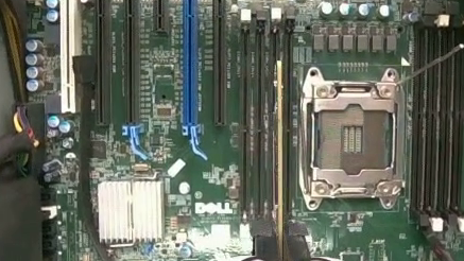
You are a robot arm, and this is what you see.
**Question:** Suppose the image is rotated so its right edge becomes the top edge. Would the processor socket be above or below the finned silver heatsink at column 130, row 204? Answer in JSON.
**Answer:** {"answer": "above"}

**Question:** Going to the processor socket after the finned silver heatsink, would the gripper head left or right? Answer in JSON.
**Answer:** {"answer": "right"}

**Question:** Suppose the photo is turned upside down. Does the processor socket end up nearer the bottom than the finned silver heatsink? Answer in JSON.
**Answer:** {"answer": "yes"}

